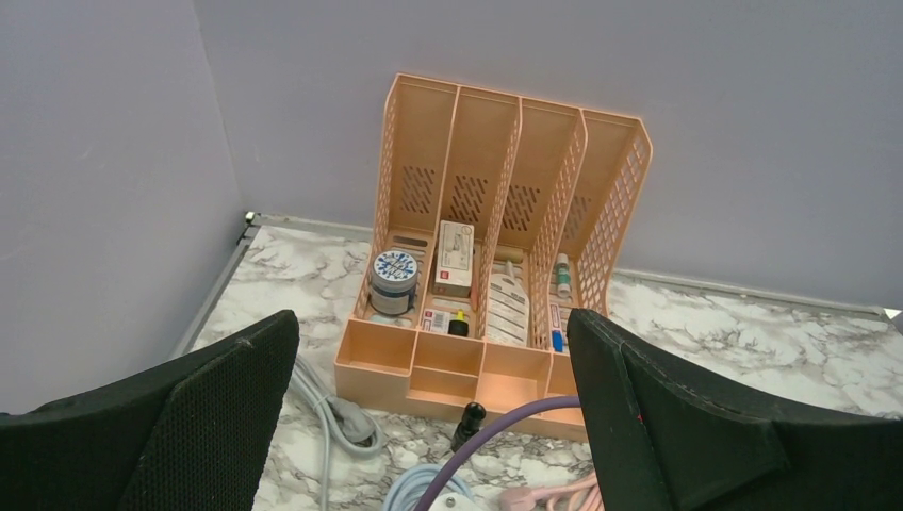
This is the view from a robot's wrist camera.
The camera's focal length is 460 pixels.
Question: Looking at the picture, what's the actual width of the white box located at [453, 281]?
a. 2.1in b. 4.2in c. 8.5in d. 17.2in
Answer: a

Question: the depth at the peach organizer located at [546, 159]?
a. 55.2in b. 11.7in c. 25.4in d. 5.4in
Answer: c

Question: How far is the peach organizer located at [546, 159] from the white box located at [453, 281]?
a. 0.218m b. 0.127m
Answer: a

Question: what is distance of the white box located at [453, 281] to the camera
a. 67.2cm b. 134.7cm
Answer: a

